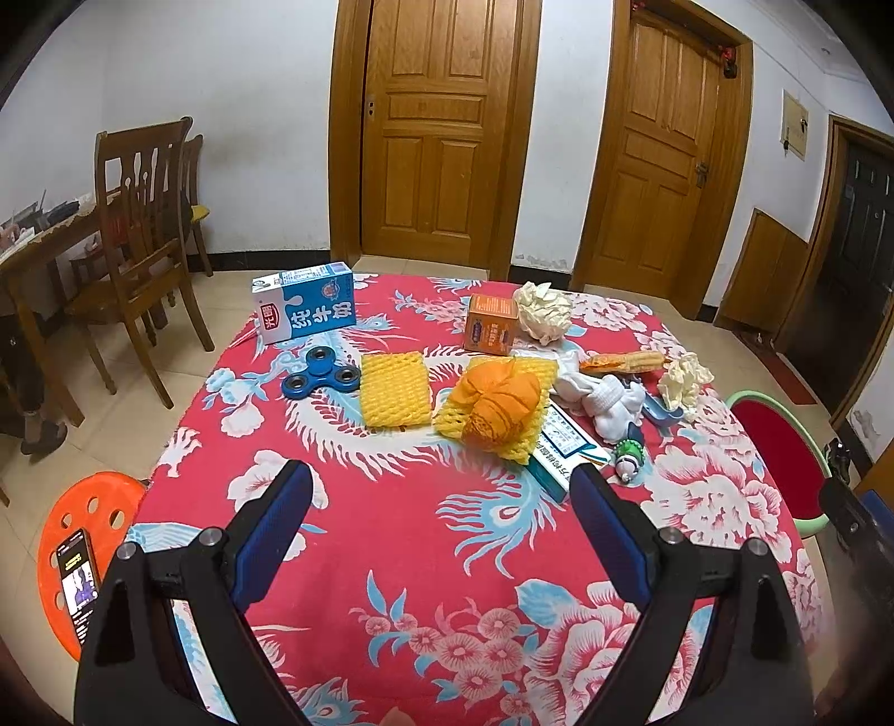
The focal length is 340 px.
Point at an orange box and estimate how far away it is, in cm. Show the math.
Location: (491, 321)
Edges: (466, 322), (517, 328)
Size in pixels = √((517 − 466)² + (328 − 322)²) = 51 px
Actual size ≈ 5.0 cm
Distance from the camera = focal length × actual size ÷ size in pixels = 340 × 5.0 ÷ 51 = 33.3 cm
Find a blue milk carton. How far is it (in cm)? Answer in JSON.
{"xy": [296, 303], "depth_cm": 32.6}
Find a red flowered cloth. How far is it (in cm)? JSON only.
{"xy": [436, 588], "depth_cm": 16.6}
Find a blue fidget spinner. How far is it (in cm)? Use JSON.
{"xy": [321, 374], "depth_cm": 28.8}
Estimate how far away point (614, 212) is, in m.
1.694
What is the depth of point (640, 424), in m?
0.276
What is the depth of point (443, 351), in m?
0.345
